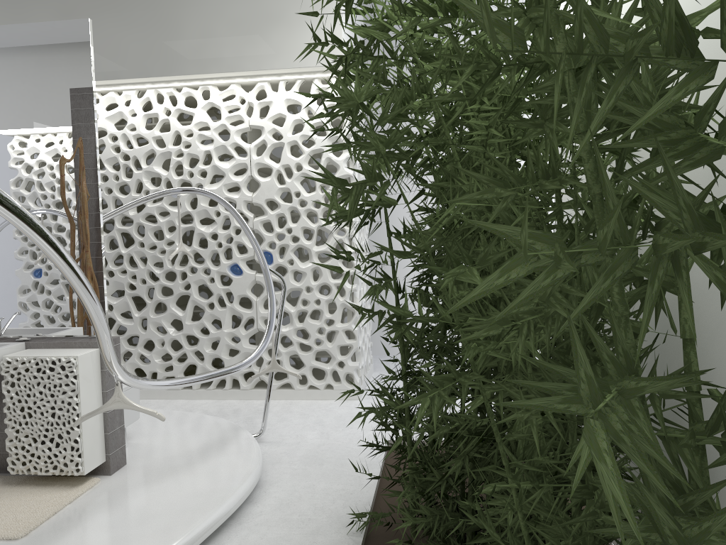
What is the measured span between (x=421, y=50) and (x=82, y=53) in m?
2.72

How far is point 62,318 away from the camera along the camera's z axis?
405 centimetres

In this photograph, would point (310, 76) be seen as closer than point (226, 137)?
Yes

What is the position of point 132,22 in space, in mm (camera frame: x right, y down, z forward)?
(-2117, -2293, 5769)

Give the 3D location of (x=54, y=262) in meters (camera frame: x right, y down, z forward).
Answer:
(-1.01, -0.03, 2.06)

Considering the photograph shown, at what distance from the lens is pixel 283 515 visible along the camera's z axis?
12.0ft

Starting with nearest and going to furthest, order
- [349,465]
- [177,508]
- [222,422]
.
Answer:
[177,508] → [349,465] → [222,422]

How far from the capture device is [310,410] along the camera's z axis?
19.1ft

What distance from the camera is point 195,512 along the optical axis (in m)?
3.38

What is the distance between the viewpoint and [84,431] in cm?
371

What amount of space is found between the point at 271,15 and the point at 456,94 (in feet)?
14.0

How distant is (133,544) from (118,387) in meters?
0.78

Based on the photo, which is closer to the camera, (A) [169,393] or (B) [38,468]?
(B) [38,468]

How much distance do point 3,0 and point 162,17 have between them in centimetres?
158

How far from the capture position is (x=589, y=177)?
2.99ft

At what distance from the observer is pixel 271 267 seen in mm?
6162

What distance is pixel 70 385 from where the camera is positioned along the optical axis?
365 cm

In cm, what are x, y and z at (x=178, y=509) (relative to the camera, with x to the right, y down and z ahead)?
(-101, 129, 342)

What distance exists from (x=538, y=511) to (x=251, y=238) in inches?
159

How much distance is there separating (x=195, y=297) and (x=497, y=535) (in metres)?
5.19

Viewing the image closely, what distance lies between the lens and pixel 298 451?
4.72m

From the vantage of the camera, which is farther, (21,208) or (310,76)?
(310,76)

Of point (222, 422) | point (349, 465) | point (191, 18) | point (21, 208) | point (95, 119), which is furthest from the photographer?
point (191, 18)
